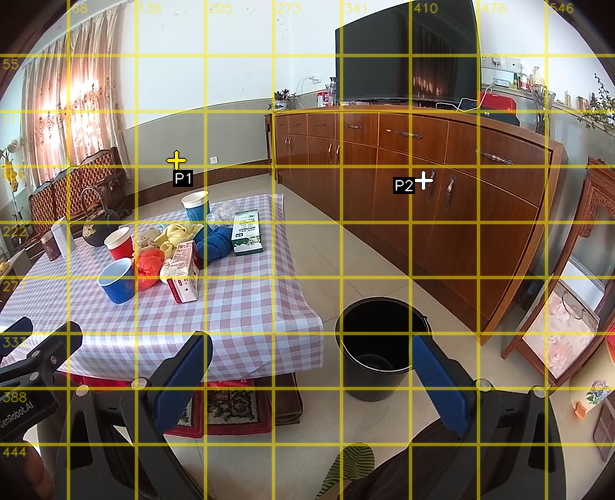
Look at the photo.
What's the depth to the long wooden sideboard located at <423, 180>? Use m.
0.82
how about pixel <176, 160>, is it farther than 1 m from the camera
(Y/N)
Y.
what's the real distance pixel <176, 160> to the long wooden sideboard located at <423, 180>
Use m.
2.63
